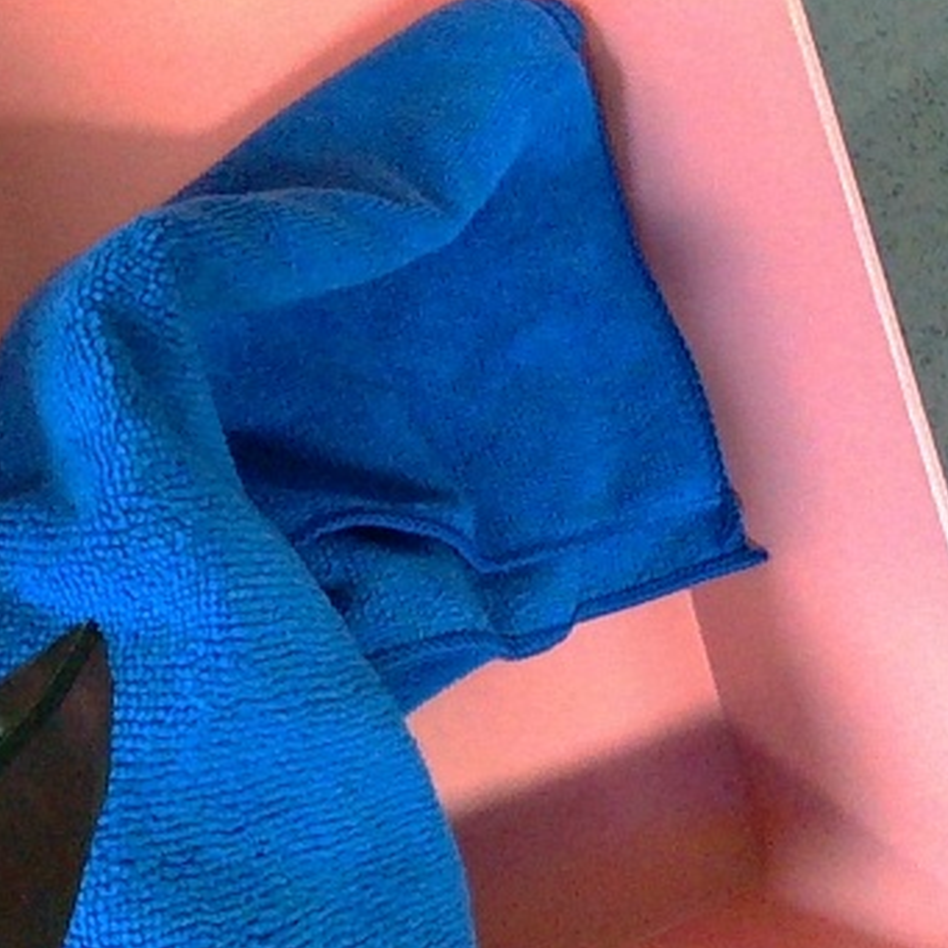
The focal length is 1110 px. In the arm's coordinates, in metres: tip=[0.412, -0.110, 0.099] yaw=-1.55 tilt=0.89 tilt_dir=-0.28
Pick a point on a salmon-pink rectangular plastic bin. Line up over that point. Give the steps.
Salmon-pink rectangular plastic bin: pixel (882, 568)
Going straight down, the gripper lands at: (296, 712)
Error right in the picture ~ 0.128 m
Error up in the picture ~ 0.035 m
Picture right, in the arm's axes = (cos(yaw), sin(yaw)) = (cos(-1.55), sin(-1.55)) = (0.021, -1.000)
Picture up, in the arm's axes = (-sin(yaw), cos(yaw)) = (1.000, 0.021)
Move = error right * picture right + error up * picture up = 0.128 * (0.021, -1.000) + 0.035 * (1.000, 0.021) = (0.038, -0.127) m
Goal = tip + move = (0.412, -0.110) + (0.038, -0.127) = (0.450, -0.237) m
Distance to move = sqrt(0.038**2 + (-0.127)**2) = 0.133 m
Lined up already (within 0.02 m)? 0.133 >= 0.02, so no
